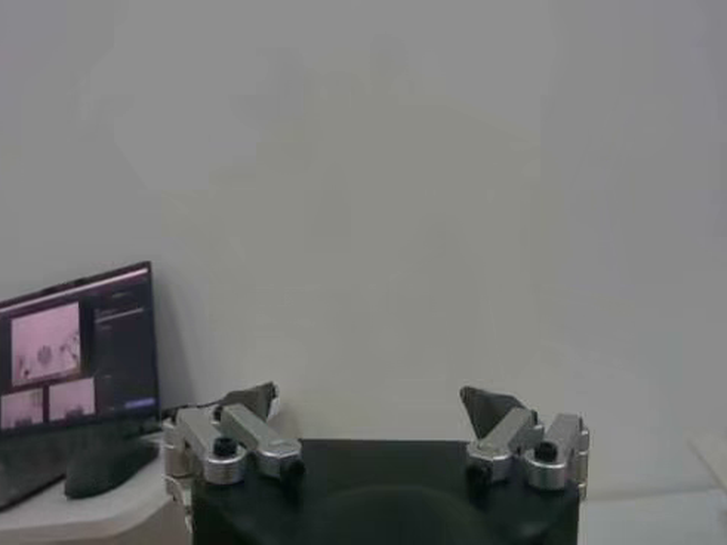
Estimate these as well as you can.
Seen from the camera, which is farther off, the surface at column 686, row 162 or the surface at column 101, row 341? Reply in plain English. Probably the surface at column 101, row 341.
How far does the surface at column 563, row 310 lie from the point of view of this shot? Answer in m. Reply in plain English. It's roughly 0.638 m from the lens.
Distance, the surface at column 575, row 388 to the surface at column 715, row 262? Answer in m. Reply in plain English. approx 0.226 m
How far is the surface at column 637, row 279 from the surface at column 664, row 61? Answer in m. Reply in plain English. 0.267 m
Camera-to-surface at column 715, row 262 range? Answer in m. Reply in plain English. 0.592 m from the camera.
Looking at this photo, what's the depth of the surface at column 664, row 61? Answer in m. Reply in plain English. About 0.597 m.
